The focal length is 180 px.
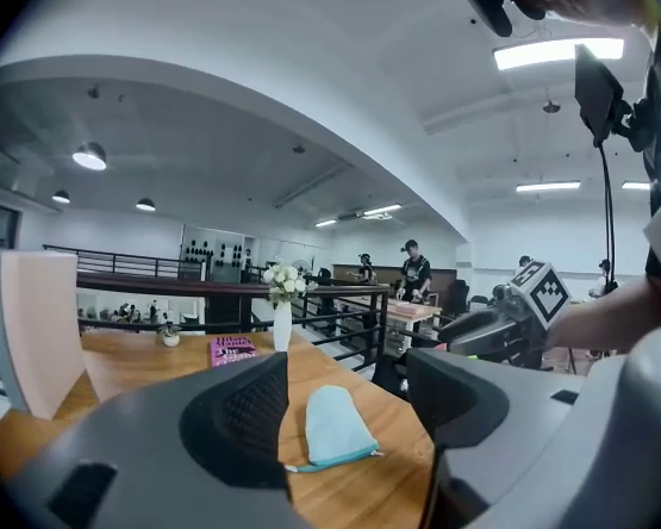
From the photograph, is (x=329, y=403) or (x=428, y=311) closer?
(x=329, y=403)

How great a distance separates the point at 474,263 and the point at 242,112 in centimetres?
577.4

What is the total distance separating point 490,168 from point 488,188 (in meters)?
0.819

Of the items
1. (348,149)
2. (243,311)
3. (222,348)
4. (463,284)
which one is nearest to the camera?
(222,348)

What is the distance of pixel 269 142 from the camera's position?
2.937 meters

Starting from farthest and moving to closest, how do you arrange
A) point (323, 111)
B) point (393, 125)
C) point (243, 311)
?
point (393, 125), point (323, 111), point (243, 311)

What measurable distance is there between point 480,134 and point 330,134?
270.2 cm

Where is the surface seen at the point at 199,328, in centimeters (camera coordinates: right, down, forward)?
(-67.2, 32.0, 79.3)

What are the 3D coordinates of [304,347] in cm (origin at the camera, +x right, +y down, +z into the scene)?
(-12.3, 37.7, 77.7)

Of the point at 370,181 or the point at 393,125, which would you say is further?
the point at 370,181

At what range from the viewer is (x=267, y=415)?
0.064 m

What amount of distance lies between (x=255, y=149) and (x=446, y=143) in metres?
3.548

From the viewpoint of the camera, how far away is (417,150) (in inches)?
81.57

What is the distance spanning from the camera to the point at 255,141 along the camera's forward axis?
9.484 feet

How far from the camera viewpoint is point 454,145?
7.772 ft

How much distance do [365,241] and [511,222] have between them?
4360 millimetres

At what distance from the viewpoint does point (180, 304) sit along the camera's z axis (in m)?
3.804

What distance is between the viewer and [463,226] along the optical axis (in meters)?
3.450

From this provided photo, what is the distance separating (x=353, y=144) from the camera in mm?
1311

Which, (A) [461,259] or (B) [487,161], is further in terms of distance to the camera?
(A) [461,259]

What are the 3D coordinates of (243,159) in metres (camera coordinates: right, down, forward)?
(-1.923, -2.281, 3.444)

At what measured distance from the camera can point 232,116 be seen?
2.240 metres

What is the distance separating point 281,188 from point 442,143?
13.255ft
